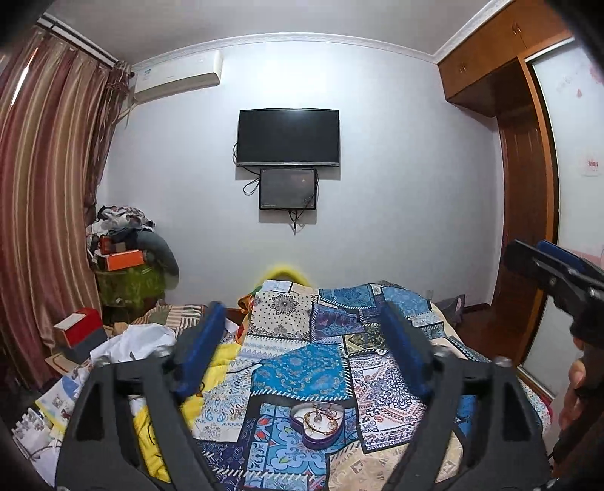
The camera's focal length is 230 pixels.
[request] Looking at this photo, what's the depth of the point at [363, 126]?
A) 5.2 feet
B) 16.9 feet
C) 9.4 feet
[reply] A
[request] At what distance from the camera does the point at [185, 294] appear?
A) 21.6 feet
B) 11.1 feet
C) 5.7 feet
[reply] C
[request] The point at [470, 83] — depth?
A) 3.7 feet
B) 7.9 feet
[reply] A
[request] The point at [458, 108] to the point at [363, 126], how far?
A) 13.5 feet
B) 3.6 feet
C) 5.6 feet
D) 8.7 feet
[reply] B
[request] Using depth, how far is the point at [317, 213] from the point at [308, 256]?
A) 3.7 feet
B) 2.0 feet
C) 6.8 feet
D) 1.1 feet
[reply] D
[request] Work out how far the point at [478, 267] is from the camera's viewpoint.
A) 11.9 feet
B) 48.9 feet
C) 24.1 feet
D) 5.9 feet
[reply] D
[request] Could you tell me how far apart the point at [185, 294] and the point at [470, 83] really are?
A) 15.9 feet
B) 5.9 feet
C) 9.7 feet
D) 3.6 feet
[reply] C
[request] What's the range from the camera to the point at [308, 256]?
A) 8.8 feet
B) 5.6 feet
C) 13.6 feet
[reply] B
